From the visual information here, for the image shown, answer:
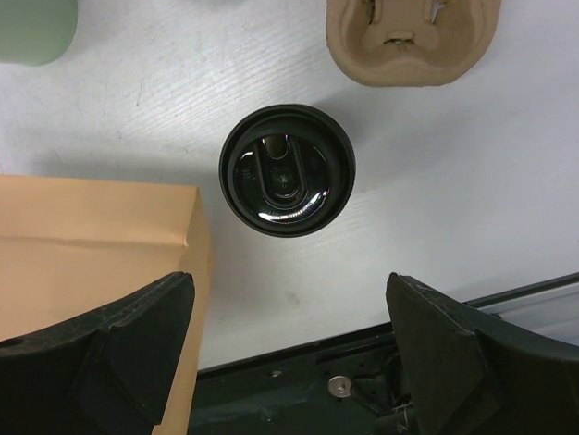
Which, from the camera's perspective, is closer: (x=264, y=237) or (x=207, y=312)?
(x=264, y=237)

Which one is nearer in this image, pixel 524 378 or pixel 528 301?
pixel 524 378

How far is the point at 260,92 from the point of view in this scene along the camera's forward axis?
311 millimetres

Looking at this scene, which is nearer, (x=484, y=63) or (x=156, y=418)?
(x=156, y=418)

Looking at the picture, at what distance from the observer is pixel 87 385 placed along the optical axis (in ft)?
0.237

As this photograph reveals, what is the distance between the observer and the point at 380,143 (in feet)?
1.035

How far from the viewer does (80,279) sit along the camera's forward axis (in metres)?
0.244

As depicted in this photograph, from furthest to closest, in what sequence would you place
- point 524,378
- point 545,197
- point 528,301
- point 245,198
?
1. point 528,301
2. point 545,197
3. point 245,198
4. point 524,378

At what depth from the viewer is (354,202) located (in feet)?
1.104

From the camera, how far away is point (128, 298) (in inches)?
4.16

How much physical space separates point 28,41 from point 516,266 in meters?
0.461

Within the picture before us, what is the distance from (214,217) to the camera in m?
0.358

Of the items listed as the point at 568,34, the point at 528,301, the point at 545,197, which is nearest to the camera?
the point at 568,34

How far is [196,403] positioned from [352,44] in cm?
43.0

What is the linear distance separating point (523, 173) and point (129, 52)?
356mm

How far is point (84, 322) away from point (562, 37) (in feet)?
1.167

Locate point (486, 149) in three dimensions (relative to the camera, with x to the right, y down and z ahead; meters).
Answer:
(0.168, -0.058, 0.307)

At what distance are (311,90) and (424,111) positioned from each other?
0.315 ft

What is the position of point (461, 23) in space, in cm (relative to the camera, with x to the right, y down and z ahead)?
(11.1, -12.5, 23.2)

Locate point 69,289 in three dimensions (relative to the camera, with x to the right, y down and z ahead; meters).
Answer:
(-0.146, 0.048, 0.241)

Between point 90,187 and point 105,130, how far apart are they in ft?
0.298

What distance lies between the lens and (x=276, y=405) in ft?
1.425

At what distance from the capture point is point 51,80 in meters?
0.327
